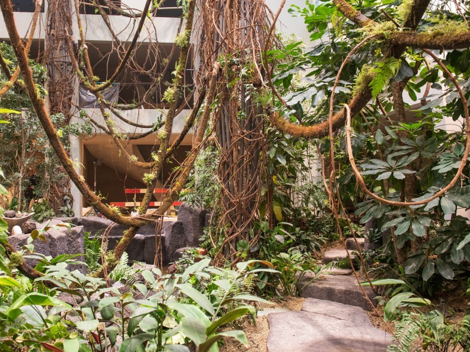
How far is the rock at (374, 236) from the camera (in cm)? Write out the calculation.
Edge pixels: (373, 217), (372, 250)
Actual span ≈ 36.0 cm
Span in the image = √((373 - 372)² + (250 - 217)²) = 33 px
Focal length ≈ 410 px
Distance from the camera = focal length × actual span / span in the image = 410 × 36.0 / 33 = 447.3 cm
